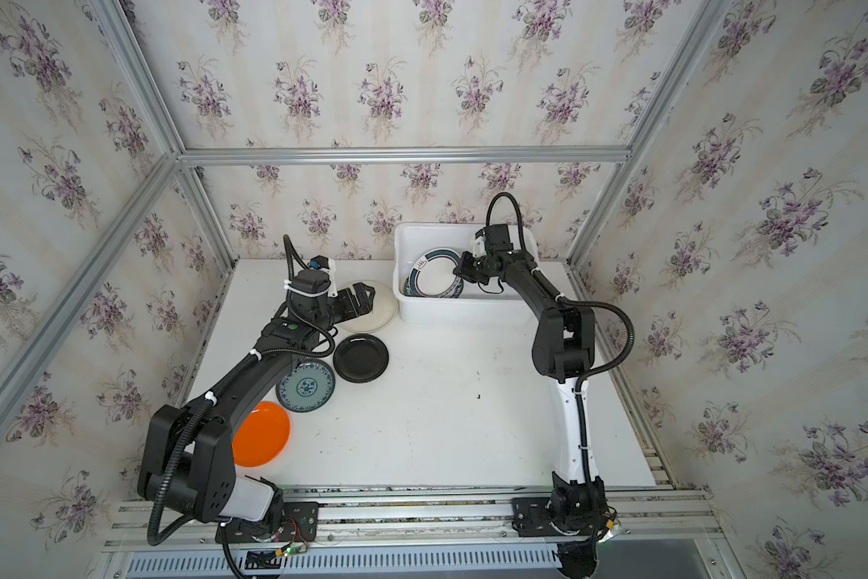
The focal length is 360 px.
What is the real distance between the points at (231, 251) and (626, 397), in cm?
126.4
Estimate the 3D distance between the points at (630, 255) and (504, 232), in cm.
42.9
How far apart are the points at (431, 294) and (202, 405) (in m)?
0.757
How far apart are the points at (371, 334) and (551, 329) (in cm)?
51.9
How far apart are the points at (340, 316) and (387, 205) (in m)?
0.528
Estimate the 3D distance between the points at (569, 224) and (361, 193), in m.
0.687
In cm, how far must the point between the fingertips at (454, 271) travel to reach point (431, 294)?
9.8
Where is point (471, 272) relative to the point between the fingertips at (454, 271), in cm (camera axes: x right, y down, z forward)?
2.7, 1.1, -10.2
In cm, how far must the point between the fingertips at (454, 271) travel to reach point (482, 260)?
14.5
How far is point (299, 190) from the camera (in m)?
1.112
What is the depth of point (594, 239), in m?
1.194
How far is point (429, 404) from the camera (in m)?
0.924
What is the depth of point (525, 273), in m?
0.765
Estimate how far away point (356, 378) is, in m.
0.940
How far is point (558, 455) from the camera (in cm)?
68.5
